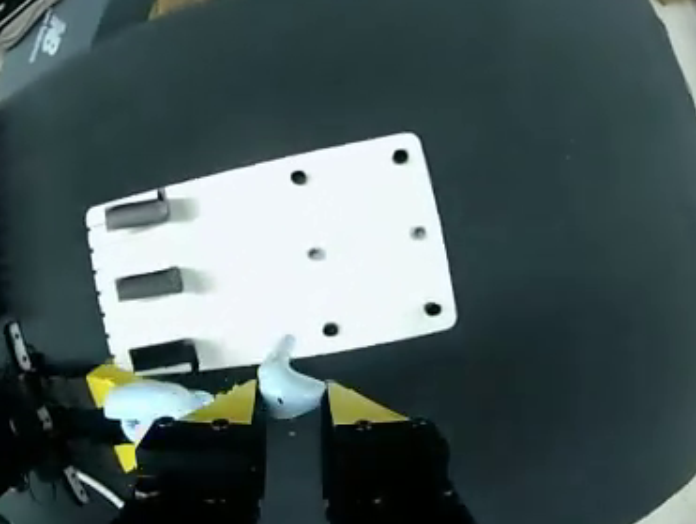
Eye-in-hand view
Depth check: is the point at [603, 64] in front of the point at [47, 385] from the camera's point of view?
no
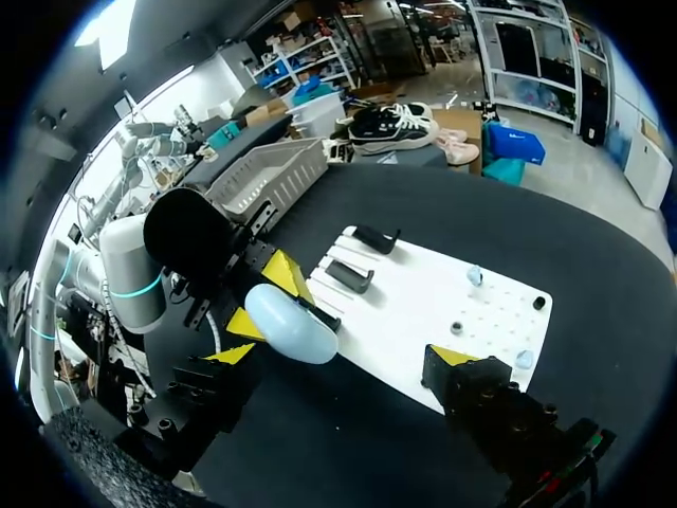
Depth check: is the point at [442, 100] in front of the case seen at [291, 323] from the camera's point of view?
no
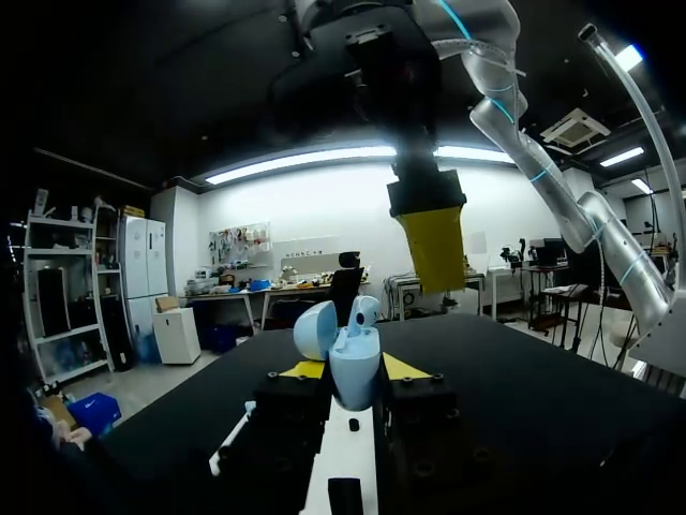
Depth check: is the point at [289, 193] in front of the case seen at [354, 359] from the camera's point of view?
no
